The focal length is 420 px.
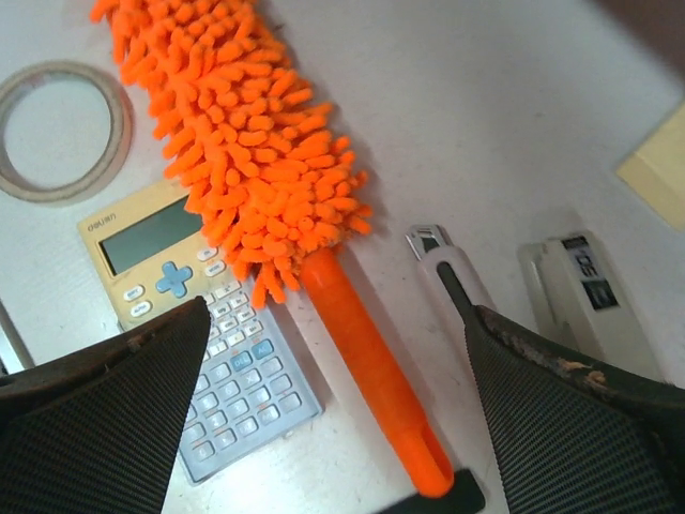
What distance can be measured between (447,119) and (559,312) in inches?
5.25

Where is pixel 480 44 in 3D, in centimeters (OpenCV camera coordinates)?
(9.1, -14.2, 27.5)

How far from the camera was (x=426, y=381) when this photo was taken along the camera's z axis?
0.241m

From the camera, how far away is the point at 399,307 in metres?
0.248

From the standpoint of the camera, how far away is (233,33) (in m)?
0.240

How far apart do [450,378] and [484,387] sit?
11.5cm

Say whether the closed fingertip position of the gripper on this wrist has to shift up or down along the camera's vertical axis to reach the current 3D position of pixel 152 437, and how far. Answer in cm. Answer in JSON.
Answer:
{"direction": "down", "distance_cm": 2.8}

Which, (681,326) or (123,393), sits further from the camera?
(681,326)

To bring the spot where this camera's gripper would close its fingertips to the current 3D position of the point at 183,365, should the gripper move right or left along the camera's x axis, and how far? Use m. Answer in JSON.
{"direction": "left", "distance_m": 0.046}

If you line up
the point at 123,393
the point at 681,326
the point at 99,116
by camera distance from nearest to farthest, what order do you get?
the point at 123,393 → the point at 681,326 → the point at 99,116

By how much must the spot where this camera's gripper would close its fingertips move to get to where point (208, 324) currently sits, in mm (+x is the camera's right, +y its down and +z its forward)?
(-47, 6, 3)

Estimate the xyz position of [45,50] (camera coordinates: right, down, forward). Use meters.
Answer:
(-0.196, -0.140, 0.279)

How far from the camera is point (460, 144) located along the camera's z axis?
26.4cm

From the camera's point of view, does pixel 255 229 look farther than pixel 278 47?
No

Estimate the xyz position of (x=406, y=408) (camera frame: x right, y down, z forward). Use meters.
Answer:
(0.033, 0.074, 0.214)

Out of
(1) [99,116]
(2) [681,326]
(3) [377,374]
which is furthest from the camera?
(1) [99,116]

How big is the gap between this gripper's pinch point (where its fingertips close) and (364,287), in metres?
0.102

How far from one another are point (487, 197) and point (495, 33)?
0.370 ft

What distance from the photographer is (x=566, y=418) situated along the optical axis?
0.276 feet

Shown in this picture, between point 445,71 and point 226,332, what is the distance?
21.2 centimetres

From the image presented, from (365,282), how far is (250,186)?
8.5 cm

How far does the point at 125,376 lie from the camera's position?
0.094m

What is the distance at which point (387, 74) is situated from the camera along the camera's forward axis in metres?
0.273

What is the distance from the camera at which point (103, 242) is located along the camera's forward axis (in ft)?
0.795

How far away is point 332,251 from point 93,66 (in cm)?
20.5

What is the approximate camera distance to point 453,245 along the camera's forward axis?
0.246 meters

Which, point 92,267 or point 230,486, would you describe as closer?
point 230,486
